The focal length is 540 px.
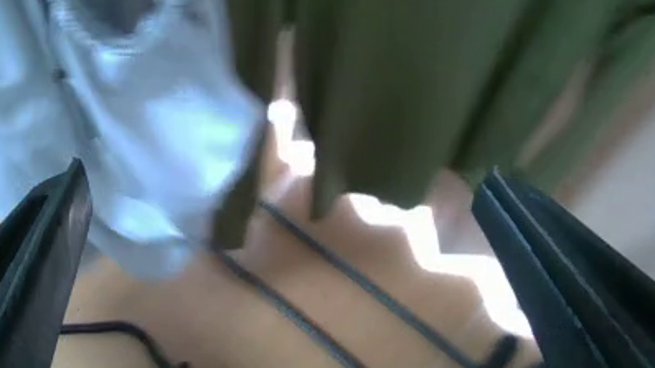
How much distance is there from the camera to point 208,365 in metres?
0.990

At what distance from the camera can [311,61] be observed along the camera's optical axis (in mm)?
593

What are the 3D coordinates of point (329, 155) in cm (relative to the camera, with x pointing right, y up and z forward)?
(0.0, 3.4, 68.7)

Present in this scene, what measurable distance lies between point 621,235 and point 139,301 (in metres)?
0.844

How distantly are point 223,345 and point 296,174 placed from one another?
0.412 meters

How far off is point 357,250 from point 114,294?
50.8cm

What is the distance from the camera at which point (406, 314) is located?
108.9cm

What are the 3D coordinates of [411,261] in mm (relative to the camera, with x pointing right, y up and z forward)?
(169, -162, 1144)

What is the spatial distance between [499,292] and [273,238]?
46.8 cm

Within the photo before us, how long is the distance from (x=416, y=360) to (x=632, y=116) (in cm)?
56.4

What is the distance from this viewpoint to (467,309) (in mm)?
1107

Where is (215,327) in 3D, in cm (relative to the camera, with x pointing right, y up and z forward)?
(-22.1, -28.3, 102.8)

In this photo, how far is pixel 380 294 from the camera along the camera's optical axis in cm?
110.2

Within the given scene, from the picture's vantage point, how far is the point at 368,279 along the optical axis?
111.2 centimetres

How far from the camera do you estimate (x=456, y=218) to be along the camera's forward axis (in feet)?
3.535

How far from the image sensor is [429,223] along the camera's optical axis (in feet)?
3.889

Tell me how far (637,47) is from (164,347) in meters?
0.868

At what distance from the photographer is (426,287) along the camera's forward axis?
112.0cm
